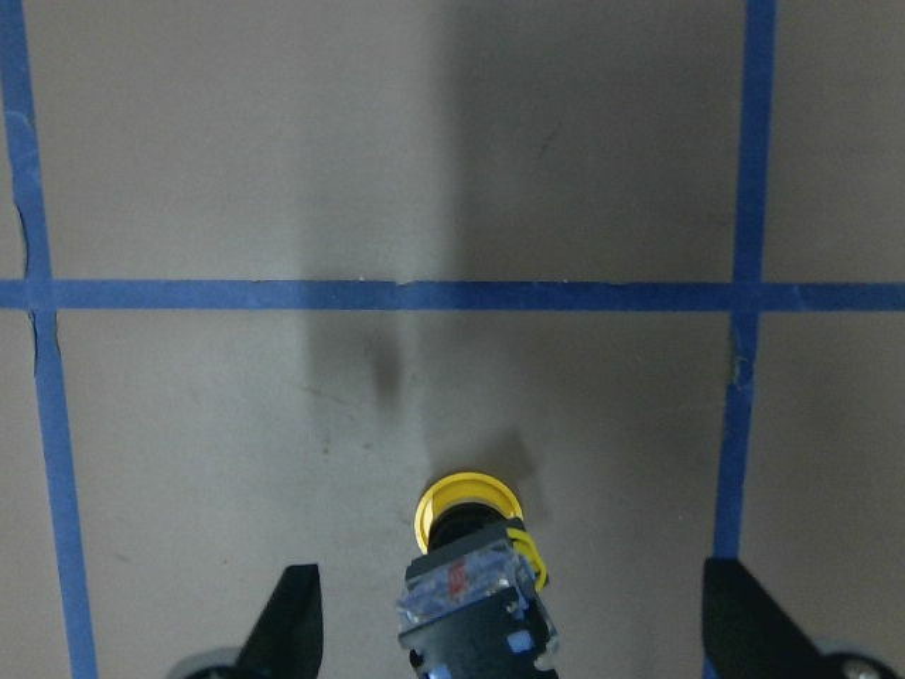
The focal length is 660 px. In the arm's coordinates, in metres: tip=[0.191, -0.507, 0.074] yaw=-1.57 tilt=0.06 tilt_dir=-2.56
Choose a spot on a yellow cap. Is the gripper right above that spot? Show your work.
Yellow cap: pixel (467, 487)
Where the gripper would land: (498, 533)
Offset right in the image ≈ -0.007 m
Offset up in the image ≈ -0.005 m, ignoring height (the point only appears above the landing spot because of the viewpoint)
Image right, in the arm's axes = (cos(yaw), sin(yaw)) = (cos(-1.57), sin(-1.57)) = (0.001, -1.000)
Image up, in the arm's axes = (-sin(yaw), cos(yaw)) = (1.000, 0.001)
Move = offset right × image right + offset up × image up = -0.007 × (0.001, -1.000) + (-0.005) × (1.000, 0.001) = (-0.005, 0.007) m
New position = tip + move = (0.191, -0.507) + (-0.005, 0.007) = (0.186, -0.500) m
Distance to move = √((-0.005)² + 0.007²) = 0.009 m
Lined up (within 0.02 m)? 0.009 < 0.02, so yes
